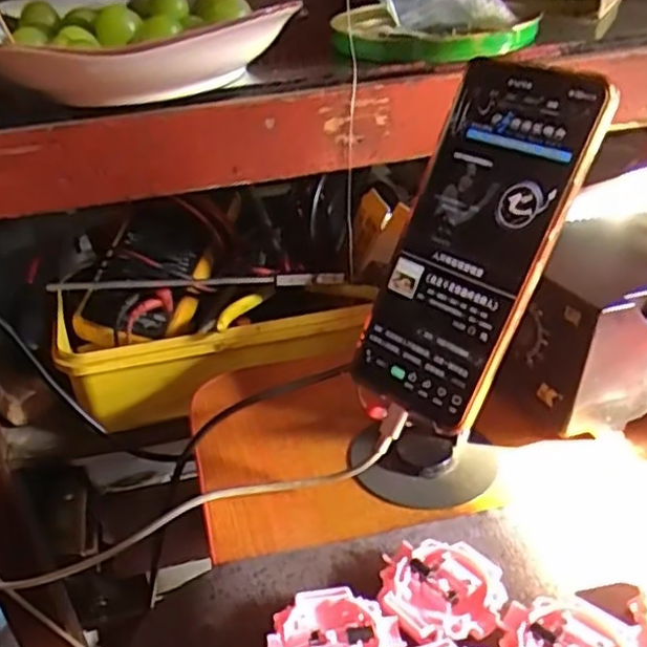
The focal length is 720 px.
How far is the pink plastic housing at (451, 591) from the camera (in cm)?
32.4
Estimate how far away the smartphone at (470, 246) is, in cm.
34.5
